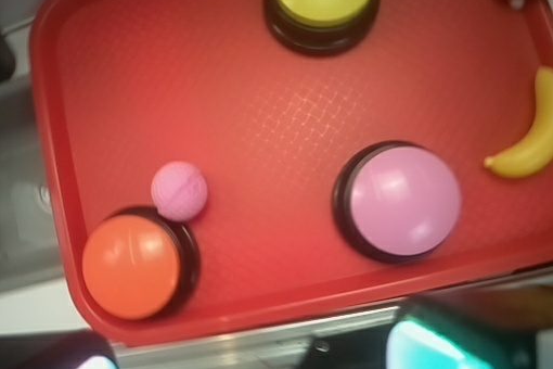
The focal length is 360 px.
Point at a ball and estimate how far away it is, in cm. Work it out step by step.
Pixel: (180, 191)
Endpoints: (179, 161), (179, 221)
Span in pixels = 221 - 161 = 60 px
Actual span ~ 4.1 cm
Depth = focal length * actual span / span in pixels = 360 * 4.1 / 60 = 24.6 cm
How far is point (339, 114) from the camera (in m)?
0.27
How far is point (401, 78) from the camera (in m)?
0.26
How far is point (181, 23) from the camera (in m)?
0.28
